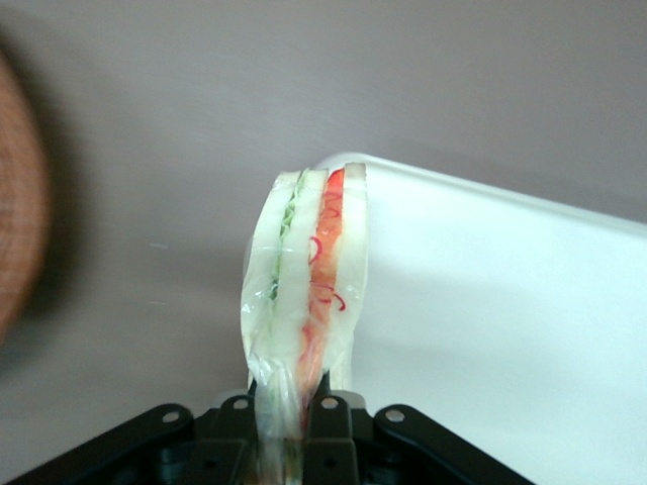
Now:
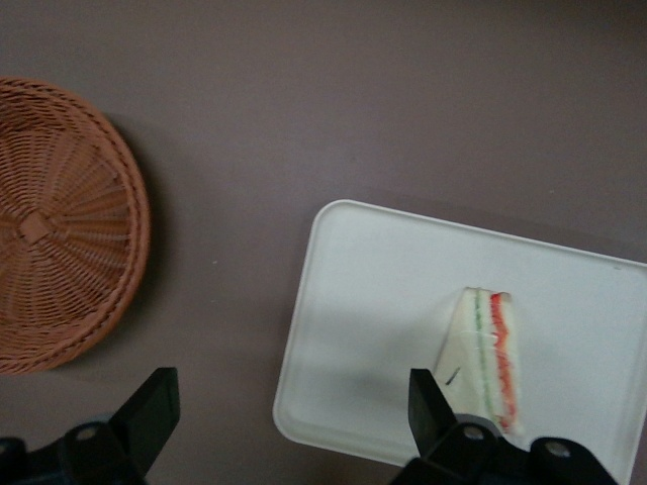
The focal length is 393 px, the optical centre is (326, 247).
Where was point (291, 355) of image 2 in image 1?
hidden
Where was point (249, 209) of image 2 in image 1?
[207, 165]
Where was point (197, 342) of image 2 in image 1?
[131, 360]
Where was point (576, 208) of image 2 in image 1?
out of view
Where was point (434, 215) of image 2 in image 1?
[483, 183]
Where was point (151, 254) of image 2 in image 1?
[55, 230]
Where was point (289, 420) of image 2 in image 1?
hidden
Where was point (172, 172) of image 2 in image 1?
[84, 102]
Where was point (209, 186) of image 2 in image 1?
[145, 127]
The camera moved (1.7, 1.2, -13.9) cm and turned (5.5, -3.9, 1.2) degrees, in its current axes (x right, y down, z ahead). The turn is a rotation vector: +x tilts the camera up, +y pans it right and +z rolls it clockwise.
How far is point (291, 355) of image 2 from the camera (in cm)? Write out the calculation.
Same point in image 1: hidden, so can't triangulate
Estimated depth ≈ 42.6 cm
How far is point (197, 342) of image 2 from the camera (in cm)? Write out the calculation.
Same point in image 1: (131, 360)
Lens distortion: small
Without the rotation = (131, 360) rotated by (-5.5, 3.9, -1.2) degrees = (160, 402)
Disparity in y = 402 - 342 = 60 px
Pixels from centre = 402 - 247 = 155 px
Depth = (focal length * move down - pixels from centre * move ahead) / disparity = (393 * 1.2 - 155 * (-13.9)) / 60 = (471.6 - (-2154.5)) / 60 = 2626.1 / 60 = 43.8 cm
